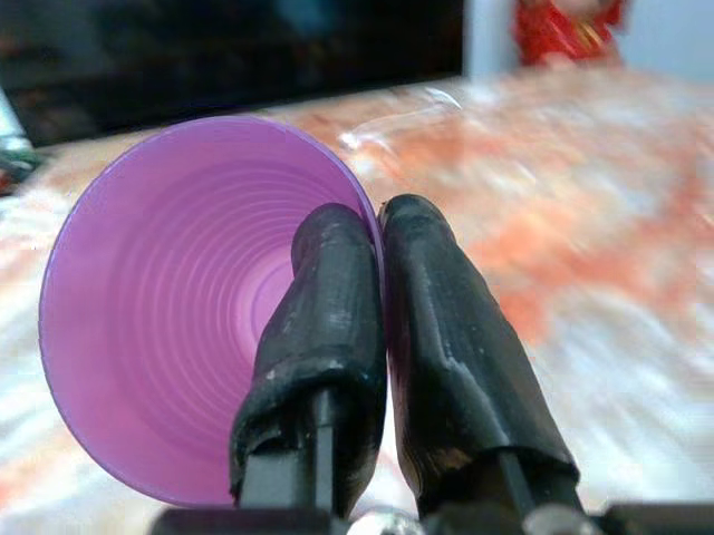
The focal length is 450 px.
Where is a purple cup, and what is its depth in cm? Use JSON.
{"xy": [170, 272], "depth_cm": 12.9}
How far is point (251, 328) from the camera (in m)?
0.149
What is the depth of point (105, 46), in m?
0.943
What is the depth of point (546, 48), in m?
1.117
